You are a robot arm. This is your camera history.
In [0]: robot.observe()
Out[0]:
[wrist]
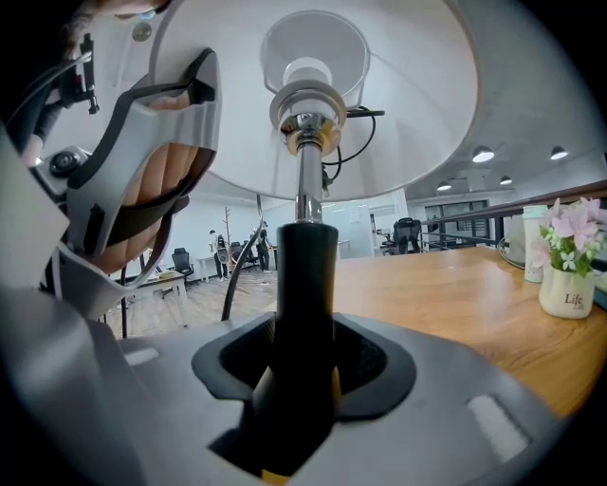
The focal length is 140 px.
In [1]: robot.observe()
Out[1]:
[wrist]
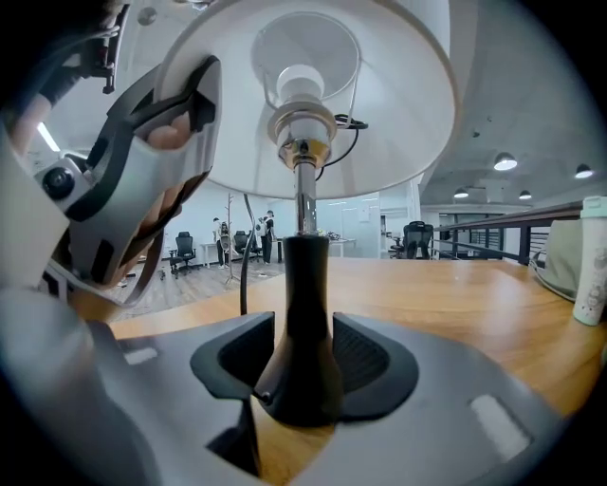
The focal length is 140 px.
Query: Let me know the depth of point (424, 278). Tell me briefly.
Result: Roughly 0.36 metres from the viewpoint.
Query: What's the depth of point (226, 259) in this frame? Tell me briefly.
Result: Maybe 3.73 metres.
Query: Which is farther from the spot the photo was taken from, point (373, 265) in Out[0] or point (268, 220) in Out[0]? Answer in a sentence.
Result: Point (268, 220) in Out[0] is further.
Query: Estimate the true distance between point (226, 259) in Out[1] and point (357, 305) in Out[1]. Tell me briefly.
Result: 4.19 metres or so.
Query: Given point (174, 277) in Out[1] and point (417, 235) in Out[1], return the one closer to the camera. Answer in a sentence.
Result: It looks like point (417, 235) in Out[1] is nearer.
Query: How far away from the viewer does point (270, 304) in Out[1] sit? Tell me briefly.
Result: Depth: 0.29 metres.
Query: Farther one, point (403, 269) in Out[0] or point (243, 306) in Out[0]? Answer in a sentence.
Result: The more distant is point (243, 306) in Out[0].
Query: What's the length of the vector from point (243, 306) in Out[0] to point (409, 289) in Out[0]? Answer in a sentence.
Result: It comes to 2.30 metres.
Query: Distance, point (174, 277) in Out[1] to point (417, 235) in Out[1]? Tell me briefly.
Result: About 4.96 metres apart.
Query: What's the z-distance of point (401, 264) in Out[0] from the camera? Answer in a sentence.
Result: The depth is 0.61 metres.
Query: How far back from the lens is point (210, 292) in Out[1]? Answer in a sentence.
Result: The camera is 2.01 metres from point (210, 292) in Out[1].
